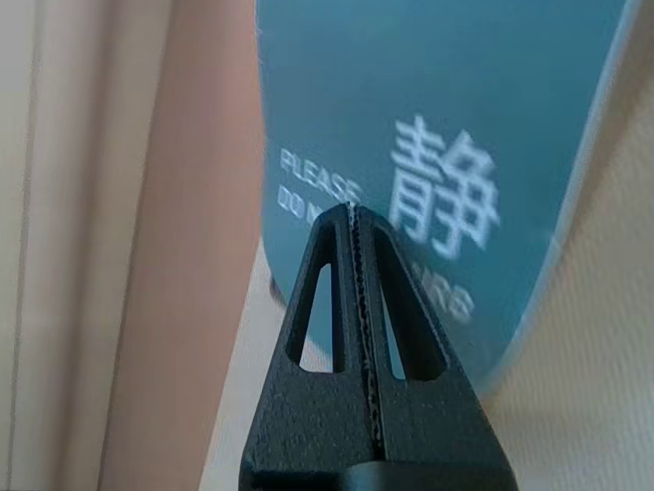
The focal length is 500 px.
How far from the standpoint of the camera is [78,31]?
1.272 ft

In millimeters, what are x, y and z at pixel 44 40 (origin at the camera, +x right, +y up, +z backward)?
(-216, 156, -369)

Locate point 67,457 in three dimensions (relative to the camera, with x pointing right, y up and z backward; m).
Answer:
(-0.311, -0.253, -0.576)

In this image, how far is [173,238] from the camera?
1.491 feet

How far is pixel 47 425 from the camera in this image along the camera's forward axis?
52.0cm

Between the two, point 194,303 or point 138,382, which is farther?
point 138,382

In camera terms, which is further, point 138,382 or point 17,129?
point 138,382

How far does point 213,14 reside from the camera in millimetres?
388

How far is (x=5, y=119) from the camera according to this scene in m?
0.374

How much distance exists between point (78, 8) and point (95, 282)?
0.870ft

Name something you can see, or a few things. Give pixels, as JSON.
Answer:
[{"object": "sign", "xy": [425, 83]}]

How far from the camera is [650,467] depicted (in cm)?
10.2

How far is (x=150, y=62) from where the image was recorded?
470 millimetres

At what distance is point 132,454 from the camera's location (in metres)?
0.549

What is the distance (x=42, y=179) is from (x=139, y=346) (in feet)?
0.677

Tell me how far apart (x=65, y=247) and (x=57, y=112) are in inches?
5.00

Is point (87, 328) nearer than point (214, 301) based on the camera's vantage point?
No

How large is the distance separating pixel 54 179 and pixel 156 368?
8.08 inches
